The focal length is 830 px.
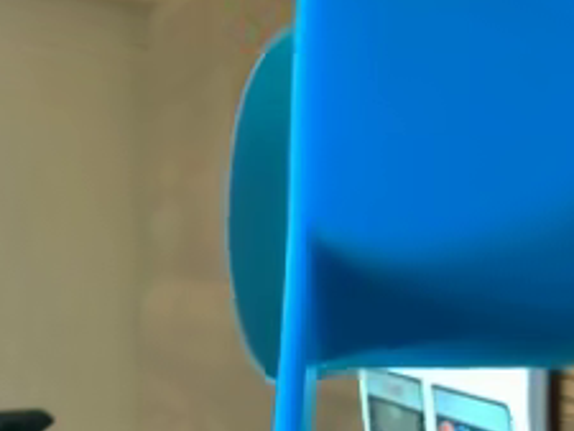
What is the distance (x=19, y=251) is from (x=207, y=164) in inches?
14.20

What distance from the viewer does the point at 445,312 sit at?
0.304 ft

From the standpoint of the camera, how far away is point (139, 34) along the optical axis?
1.172 meters

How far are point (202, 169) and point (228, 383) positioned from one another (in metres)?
0.247

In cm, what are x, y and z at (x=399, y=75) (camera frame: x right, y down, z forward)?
(1.2, -1.5, 9.1)

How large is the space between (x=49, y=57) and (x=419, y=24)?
108.9 centimetres

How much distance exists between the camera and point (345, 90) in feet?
0.296

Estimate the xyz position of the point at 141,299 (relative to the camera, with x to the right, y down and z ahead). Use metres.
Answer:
(-0.206, 0.121, 1.178)

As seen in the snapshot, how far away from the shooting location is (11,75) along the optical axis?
108.9cm

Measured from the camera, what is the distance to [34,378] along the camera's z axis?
111.7 centimetres

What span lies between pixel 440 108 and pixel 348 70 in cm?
1.1

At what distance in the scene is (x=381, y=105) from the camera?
90 millimetres

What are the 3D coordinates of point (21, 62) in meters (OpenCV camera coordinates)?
(-0.345, -0.198, 1.093)

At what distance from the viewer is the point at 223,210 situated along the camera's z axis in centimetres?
83.7

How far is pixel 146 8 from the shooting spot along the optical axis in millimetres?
1173

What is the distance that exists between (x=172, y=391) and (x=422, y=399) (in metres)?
0.621

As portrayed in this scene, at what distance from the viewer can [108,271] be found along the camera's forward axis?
1.159m
